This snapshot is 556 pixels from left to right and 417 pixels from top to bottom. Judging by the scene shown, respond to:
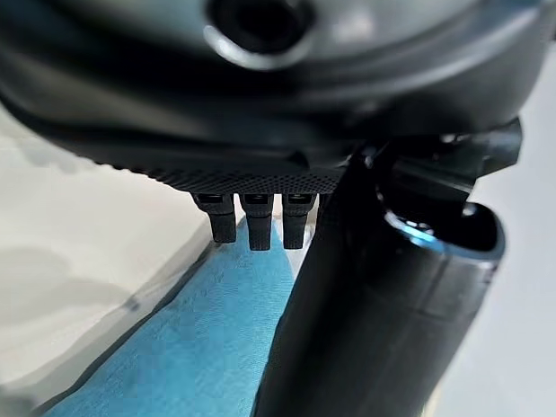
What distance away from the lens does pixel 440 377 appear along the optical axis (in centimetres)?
6.9

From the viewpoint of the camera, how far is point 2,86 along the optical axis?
63mm

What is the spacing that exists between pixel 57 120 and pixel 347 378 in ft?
0.311

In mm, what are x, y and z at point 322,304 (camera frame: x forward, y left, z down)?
(71, -12, 26)

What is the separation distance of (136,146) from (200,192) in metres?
0.037

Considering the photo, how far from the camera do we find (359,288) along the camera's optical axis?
0.062 meters

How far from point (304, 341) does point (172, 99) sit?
69 millimetres

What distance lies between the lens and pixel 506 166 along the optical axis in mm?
64

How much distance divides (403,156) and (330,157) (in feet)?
0.059

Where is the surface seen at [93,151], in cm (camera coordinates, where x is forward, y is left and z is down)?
(7.4, 4.7, -1.5)

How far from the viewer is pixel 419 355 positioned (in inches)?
2.47

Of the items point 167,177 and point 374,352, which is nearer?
point 374,352

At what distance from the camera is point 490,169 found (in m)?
0.062

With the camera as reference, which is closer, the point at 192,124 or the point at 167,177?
the point at 192,124

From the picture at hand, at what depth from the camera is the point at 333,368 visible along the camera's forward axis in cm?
6.9

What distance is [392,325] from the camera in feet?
0.200

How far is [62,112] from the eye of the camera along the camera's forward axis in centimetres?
6.5

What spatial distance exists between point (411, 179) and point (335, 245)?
0.079 feet

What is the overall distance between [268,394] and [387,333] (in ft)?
0.166

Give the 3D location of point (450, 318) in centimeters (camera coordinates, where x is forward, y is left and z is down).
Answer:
(5.8, -3.9, 2.5)

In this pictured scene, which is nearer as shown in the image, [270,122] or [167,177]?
[270,122]
